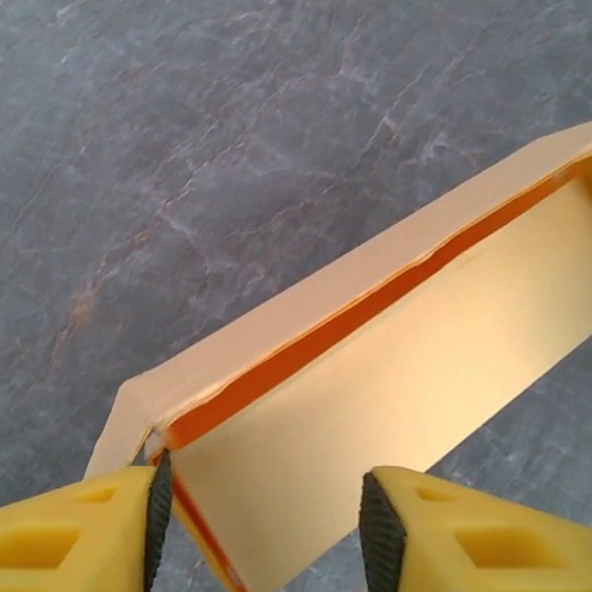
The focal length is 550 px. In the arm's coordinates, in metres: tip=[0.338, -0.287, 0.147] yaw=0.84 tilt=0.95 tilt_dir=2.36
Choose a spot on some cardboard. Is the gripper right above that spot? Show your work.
Cardboard: at (377, 363)
Going straight down, the gripper lands at: (255, 512)
Error right in the picture ≈ 0.029 m
Error up in the picture ≈ 0.034 m
Picture right, in the arm's axes = (cos(yaw), sin(yaw)) = (cos(0.84), sin(0.84)) = (0.667, 0.745)
Picture up, in the arm's axes = (-sin(yaw), cos(yaw)) = (-0.745, 0.667)
Move = error right · picture right + error up · picture up = 0.029 · (0.667, 0.745) + 0.034 · (-0.745, 0.667) = (-0.006, 0.044) m
New position = tip + move = (0.338, -0.287) + (-0.006, 0.044) = (0.332, -0.243) m
Length of the move = √((-0.006)² + 0.044²) = 0.044 m
Lined up (within 0.02 m)? 0.044 ≥ 0.02, so no
